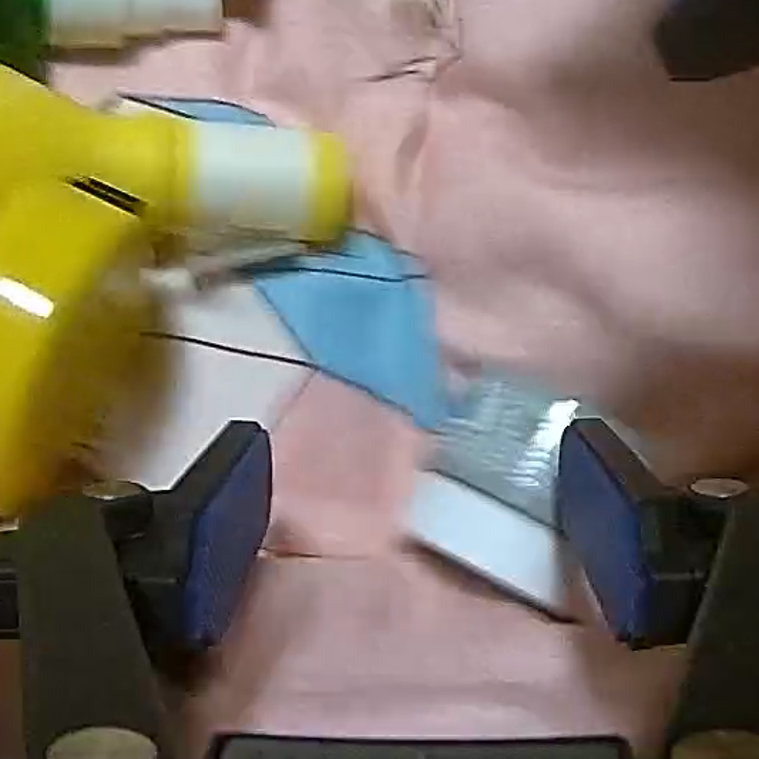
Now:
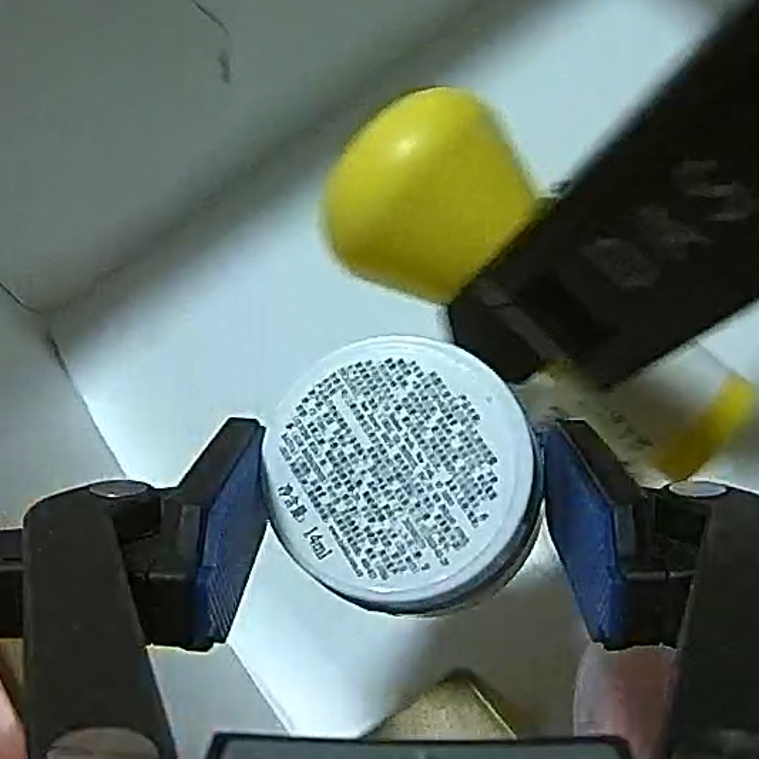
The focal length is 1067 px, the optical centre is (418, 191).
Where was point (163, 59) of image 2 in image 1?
out of view
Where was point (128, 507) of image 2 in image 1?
on the gripper
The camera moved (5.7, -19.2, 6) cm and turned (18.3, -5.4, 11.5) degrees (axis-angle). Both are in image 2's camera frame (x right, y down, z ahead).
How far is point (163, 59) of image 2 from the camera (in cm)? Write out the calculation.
In image 1: out of view, so can't triangulate
Depth by eye ≈ 25.5 cm
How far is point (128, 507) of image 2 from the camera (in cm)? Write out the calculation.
In image 1: it moves with the camera, so can't triangulate
Depth by eye ≈ 10.1 cm
